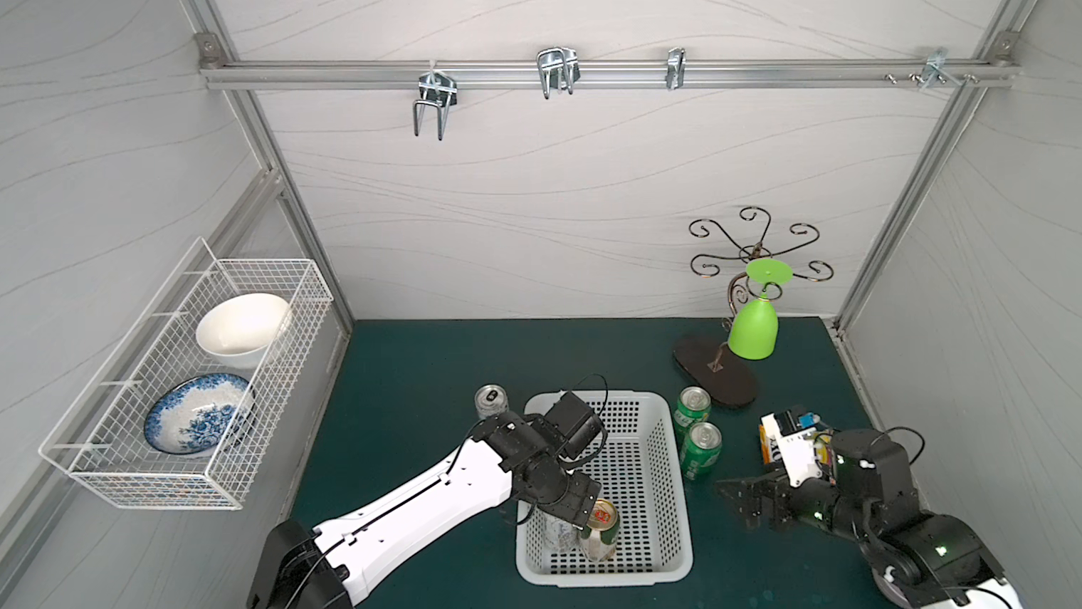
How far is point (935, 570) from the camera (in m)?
0.472
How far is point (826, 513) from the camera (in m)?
0.595
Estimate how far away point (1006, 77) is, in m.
0.818
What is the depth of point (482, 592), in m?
0.851
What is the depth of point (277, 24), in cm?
79.8
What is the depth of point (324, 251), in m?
1.100
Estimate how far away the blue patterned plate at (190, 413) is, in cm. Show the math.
True span ≈ 10.4 cm
Opposite edges: (170, 453), (210, 373)
Span in pixels = √((210 - 170)² + (453 - 373)²) = 89 px
Focal length ≈ 520 px
Distance from the camera = focal length × true span / span in pixels = 520 × 10.4 / 89 = 60.8 cm
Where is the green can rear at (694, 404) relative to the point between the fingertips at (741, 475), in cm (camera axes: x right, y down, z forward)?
-1.4, -8.4, 23.1
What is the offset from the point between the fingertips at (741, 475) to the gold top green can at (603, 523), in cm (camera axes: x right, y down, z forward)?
-19.0, 8.8, 7.2
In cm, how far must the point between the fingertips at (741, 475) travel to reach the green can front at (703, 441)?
18.3
